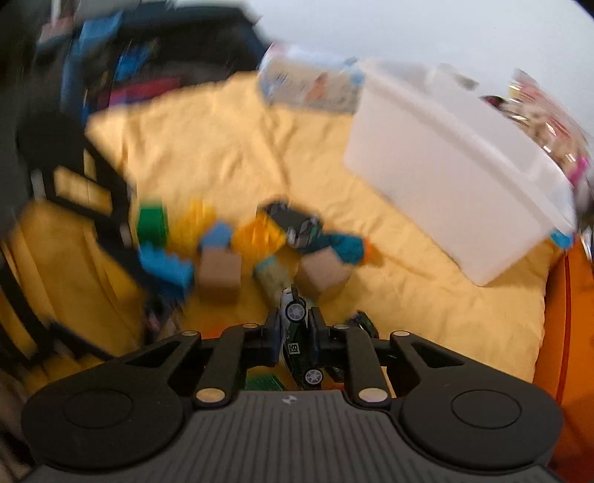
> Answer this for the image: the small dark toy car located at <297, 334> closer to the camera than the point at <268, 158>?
yes
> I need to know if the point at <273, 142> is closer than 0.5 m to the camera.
yes
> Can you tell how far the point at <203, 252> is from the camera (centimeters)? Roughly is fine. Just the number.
19
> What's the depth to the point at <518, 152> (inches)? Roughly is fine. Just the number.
10
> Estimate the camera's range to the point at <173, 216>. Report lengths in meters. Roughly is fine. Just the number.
0.24
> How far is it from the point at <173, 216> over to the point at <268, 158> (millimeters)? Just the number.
132
